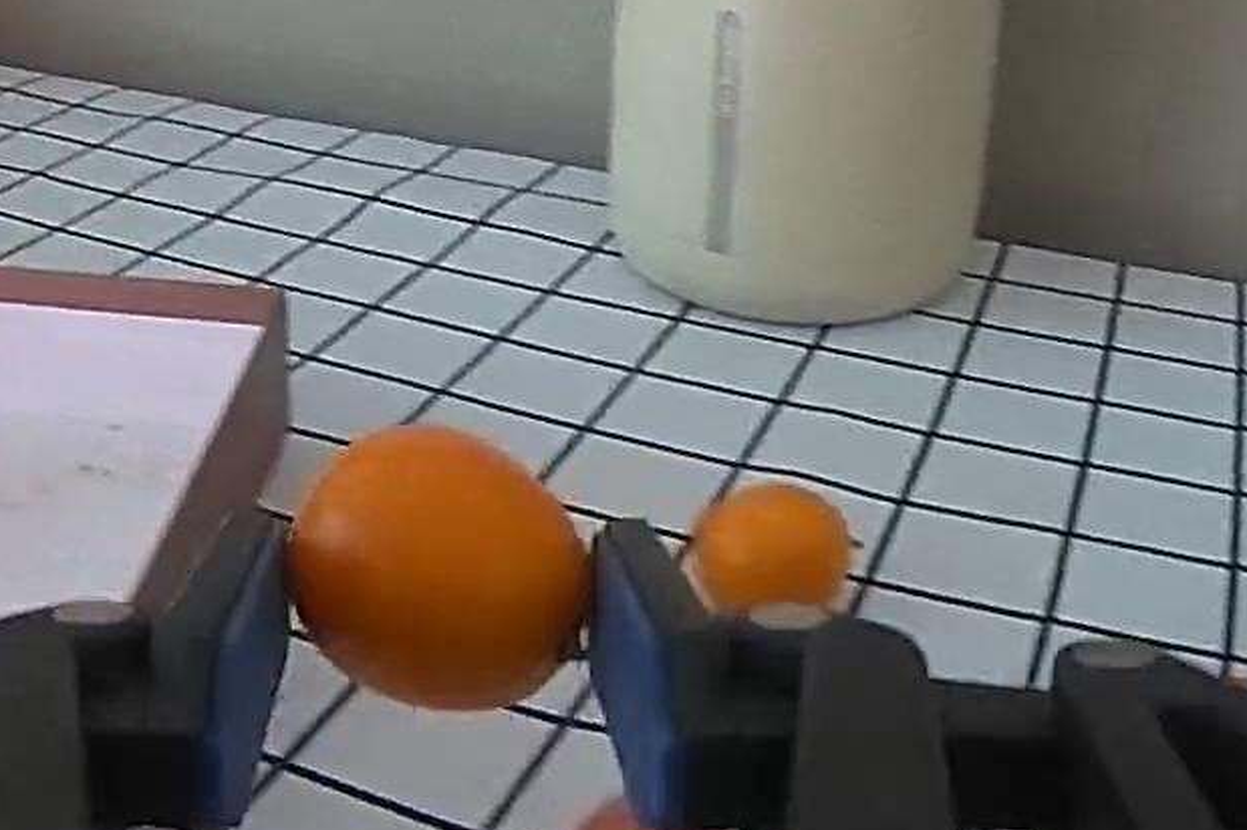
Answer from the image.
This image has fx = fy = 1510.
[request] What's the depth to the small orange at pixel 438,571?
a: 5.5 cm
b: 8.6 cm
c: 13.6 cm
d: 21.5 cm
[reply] c
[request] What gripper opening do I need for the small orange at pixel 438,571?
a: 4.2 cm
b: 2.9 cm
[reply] b
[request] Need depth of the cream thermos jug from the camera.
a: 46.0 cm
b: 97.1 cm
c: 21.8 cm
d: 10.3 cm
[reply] a
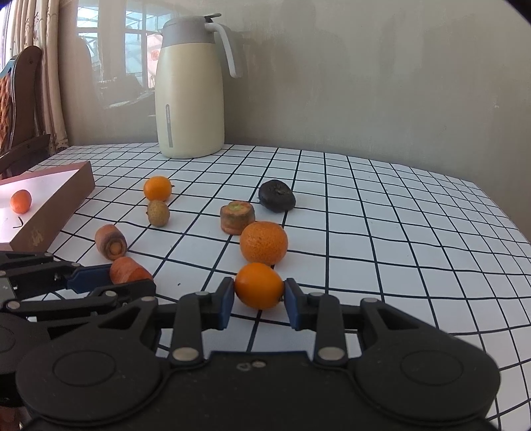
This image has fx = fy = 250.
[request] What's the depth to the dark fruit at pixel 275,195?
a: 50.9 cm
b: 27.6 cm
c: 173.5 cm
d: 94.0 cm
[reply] b
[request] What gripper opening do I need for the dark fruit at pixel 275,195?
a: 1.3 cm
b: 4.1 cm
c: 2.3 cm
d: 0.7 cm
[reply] b
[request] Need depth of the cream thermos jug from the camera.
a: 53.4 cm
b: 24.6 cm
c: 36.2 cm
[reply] c
